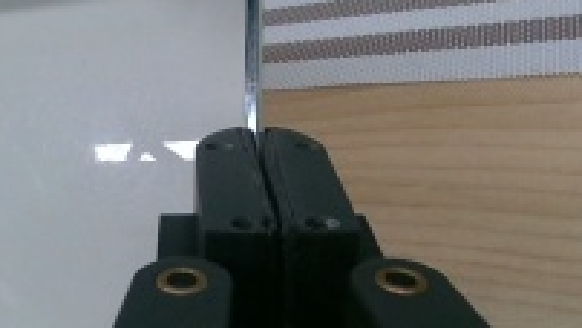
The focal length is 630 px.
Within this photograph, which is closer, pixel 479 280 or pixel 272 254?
pixel 272 254

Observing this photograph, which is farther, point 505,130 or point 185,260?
point 505,130

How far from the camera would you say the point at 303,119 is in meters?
0.219

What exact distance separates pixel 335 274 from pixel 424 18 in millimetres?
173

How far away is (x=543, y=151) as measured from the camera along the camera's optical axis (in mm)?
183

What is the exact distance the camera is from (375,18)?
239mm

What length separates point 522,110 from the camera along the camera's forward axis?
19.3cm

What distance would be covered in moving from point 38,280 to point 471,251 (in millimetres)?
111

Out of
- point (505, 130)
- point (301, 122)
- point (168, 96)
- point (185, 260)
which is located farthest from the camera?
point (301, 122)

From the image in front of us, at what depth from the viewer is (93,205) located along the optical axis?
0.148 metres

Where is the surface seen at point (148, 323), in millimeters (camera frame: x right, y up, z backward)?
(-14, -16, -62)

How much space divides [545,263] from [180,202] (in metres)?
0.091

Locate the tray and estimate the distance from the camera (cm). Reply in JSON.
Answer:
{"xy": [12, 130], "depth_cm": 16.1}

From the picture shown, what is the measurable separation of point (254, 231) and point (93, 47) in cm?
10.4

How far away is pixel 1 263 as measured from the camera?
15.5cm

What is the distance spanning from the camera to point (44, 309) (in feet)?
0.483

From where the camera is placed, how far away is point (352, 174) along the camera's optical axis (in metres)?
0.197

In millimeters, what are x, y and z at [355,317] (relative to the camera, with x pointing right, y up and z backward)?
(7, -17, -70)
